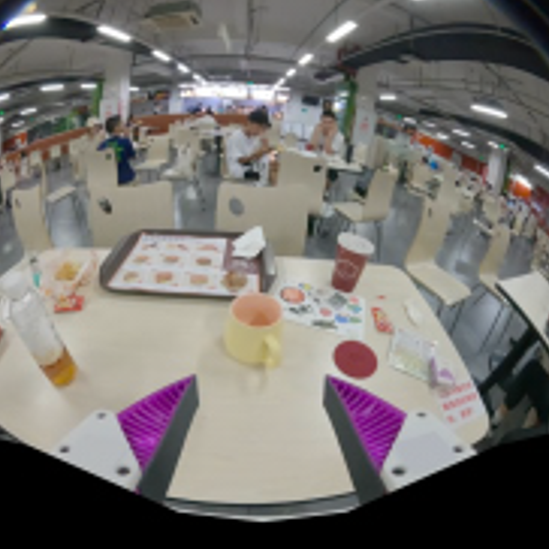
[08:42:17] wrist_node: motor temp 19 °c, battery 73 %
**How much farther into the scene does the spot at (x=212, y=221) lie than the spot at (x=164, y=420)? Report lengths in cm.**
267.9

**Depth of the pale dining table at (x=212, y=399) from the viewer? Report lengths in cm.**
36.0

**Which one is less deep in the scene, the cream-coloured mug at (x=254, y=330) or the dark cup at (x=351, y=263)?**
cream-coloured mug

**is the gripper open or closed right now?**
wide open

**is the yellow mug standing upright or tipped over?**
standing upright

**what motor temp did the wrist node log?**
the logged motor temp was 19 °c.

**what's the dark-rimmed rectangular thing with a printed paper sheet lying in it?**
it's a serving tray with a paper liner.

**So how far is the cream-coloured mug at (x=254, y=330) from the pale dining table at (x=212, y=399)? Report lengths in cm.**
12.7

